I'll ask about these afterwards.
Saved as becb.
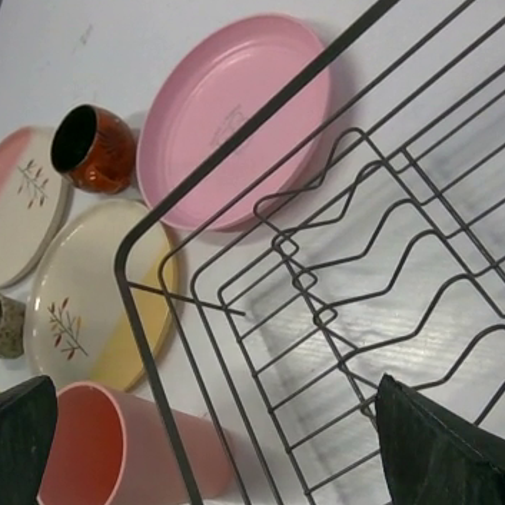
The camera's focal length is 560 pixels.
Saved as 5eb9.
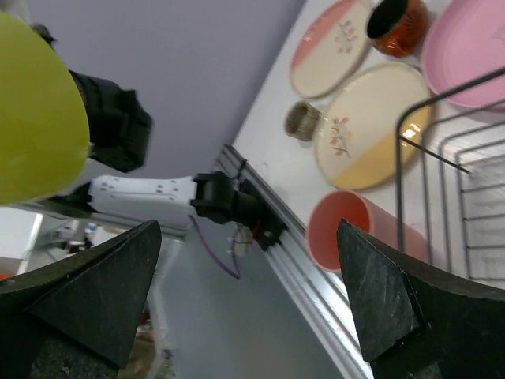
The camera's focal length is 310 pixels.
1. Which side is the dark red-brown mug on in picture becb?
left
